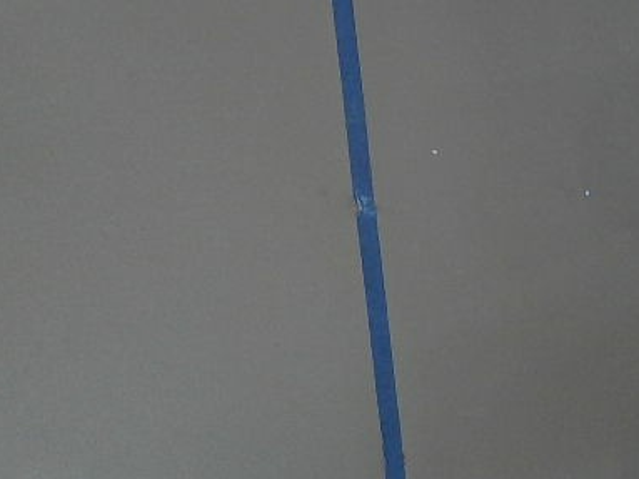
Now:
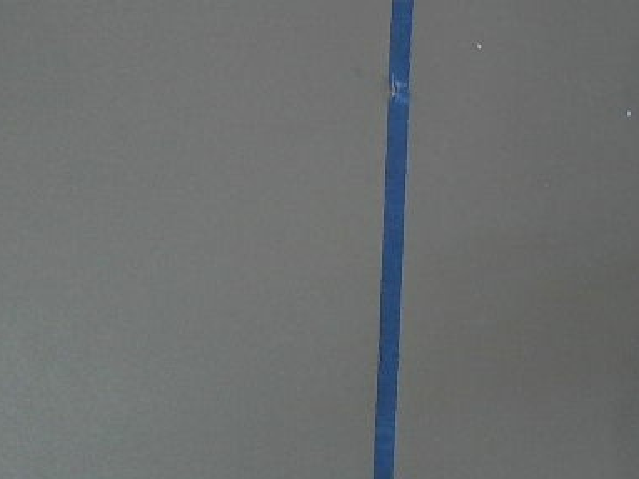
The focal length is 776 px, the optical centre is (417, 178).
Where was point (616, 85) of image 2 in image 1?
[570, 168]
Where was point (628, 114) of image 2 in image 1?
[586, 193]
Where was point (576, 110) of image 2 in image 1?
[536, 198]
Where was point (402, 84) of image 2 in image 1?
[367, 198]
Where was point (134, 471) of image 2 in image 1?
out of view
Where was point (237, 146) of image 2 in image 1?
[221, 280]
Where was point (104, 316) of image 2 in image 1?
[118, 460]
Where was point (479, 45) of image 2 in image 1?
[435, 151]
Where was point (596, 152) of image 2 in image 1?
[562, 234]
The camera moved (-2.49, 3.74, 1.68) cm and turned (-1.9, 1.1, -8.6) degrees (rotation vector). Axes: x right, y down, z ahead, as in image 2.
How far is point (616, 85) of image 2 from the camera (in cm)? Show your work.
In image 1: (570, 168)
Lens distortion: small
Corrected for the turn = (570, 168) rotated by (1.9, -1.1, 8.6) degrees = (556, 164)
Shift in y = 164 - 85 = 79 px
Pixels from centre = 164 - 178 = -14 px
Depth = (focal length * move down - pixels from centre * move ahead) / shift = (776 * 3.74 - (-14) * 1.68) / 79 = (2902.24 - (-23.52)) / 79 = 2925.76 / 79 = 37.0 cm
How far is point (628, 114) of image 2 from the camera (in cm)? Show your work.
In image 1: (586, 193)
Lens distortion: small
Corrected for the turn = (586, 193) rotated by (1.9, -1.1, 8.6) degrees = (568, 191)
Shift in y = 191 - 114 = 77 px
Pixels from centre = 191 - 178 = 13 px
Depth = (focal length * move down - pixels from centre * move ahead) / shift = (776 * 3.74 - 13 * 1.68) / 77 = (2902.24 - 21.84) / 77 = 2880.4 / 77 = 37.4 cm
